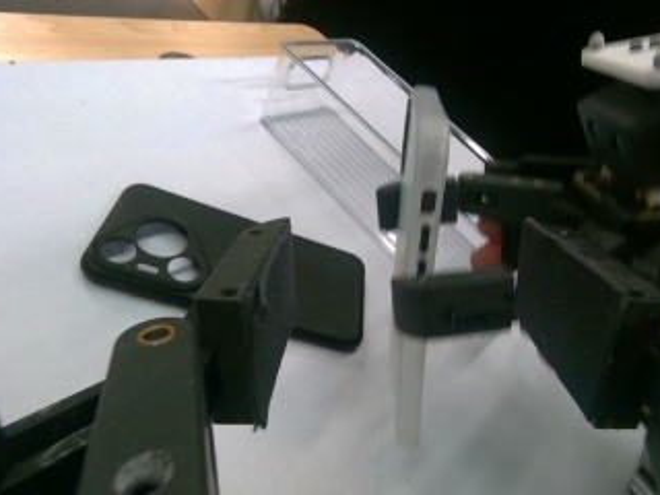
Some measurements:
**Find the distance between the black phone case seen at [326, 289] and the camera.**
That's 29.3 cm.

